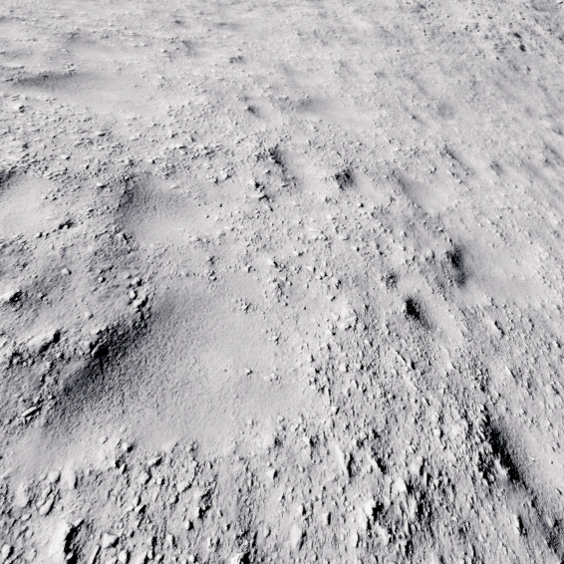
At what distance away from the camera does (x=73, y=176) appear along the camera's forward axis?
3.08 meters

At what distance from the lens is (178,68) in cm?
564

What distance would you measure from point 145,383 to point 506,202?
6.55 metres

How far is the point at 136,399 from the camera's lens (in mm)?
2020

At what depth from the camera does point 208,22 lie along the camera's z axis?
7.92 meters

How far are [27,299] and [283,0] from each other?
524 inches

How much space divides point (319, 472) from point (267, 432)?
1.37ft

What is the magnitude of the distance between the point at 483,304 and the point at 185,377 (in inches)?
138

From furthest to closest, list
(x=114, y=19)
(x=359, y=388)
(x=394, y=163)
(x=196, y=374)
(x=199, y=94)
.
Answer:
(x=114, y=19) → (x=394, y=163) → (x=199, y=94) → (x=359, y=388) → (x=196, y=374)

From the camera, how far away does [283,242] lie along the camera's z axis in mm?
3450

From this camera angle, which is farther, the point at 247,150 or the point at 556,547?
the point at 247,150

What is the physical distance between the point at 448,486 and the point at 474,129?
8377 millimetres

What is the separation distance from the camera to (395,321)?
10.4 feet

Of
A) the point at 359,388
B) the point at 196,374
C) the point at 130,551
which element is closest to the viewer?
the point at 130,551

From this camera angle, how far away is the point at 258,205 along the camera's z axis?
3.73m

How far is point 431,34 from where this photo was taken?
12563 millimetres

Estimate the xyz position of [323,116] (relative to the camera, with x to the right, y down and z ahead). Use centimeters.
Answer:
(79, -318, 606)

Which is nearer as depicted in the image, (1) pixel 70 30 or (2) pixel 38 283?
(2) pixel 38 283

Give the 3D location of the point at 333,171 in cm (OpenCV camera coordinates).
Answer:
(77, -166, 477)

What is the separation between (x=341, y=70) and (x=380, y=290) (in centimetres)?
725

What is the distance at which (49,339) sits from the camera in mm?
2072

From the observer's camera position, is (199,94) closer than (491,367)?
No

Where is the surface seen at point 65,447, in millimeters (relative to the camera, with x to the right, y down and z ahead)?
(-1184, 905, 1749)
